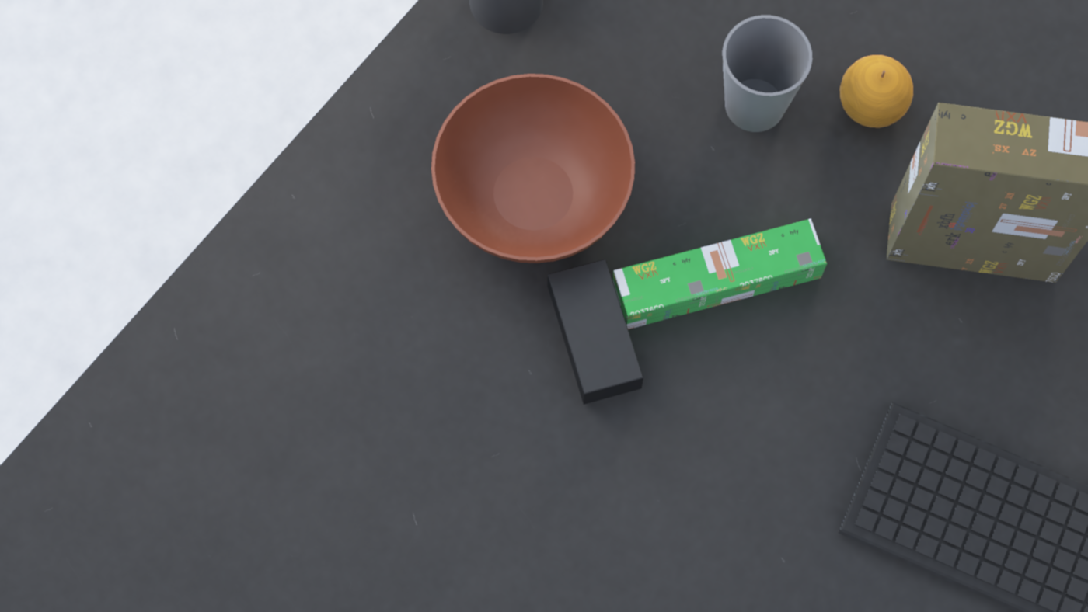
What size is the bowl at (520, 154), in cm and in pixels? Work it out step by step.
Actual size ≈ 18.1 cm
Edges: (464, 98), (602, 236)
Size in the image = √((602 − 464)² + (236 − 98)²) = 195 px
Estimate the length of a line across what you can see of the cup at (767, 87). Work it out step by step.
Actual size ≈ 10.9 cm
Edges: (767, 15), (767, 129)
Size in the image = 129 − 15 = 114 px
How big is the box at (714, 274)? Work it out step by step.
Actual size ≈ 19.2 cm
Edges: (618, 300), (820, 246)
Size in the image = √((820 − 618)² + (300 − 246)²) = 209 px
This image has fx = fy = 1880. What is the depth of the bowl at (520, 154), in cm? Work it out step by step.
Depth = focal length × actual size / size in the image = 1880 × 18.1 / 195 = 174.5 cm
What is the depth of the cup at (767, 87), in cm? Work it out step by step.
Depth = focal length × actual size / size in the image = 1880 × 10.9 / 114 = 179.8 cm
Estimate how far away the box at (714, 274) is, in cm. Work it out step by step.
Depth = focal length × actual size / size in the image = 1880 × 19.2 / 209 = 172.7 cm
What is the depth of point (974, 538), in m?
1.648
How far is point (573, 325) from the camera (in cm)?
169.3
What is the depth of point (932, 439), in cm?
167.8
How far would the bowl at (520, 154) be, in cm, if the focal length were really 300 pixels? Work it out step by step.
Depth = focal length × actual size / size in the image = 300 × 18.1 / 195 = 27.8 cm
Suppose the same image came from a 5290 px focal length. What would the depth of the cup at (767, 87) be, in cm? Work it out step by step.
Depth = focal length × actual size / size in the image = 5290 × 10.9 / 114 = 505.8 cm
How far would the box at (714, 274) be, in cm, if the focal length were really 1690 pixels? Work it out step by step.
Depth = focal length × actual size / size in the image = 1690 × 19.2 / 209 = 155.3 cm
